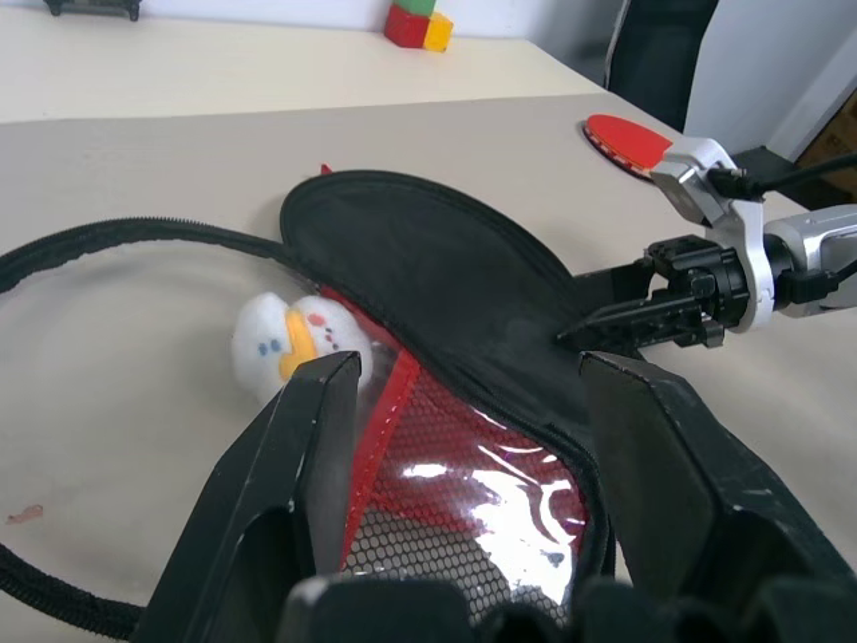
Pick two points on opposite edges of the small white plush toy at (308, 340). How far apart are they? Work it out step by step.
Actual span ≈ 5.6 cm
Edges: (232, 353), (363, 332)
Span in the image = sqrt((363 - 232)^2 + (353 - 332)^2) = 133 px
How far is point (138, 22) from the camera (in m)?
0.52
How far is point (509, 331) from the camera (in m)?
0.32
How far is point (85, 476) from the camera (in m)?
0.20
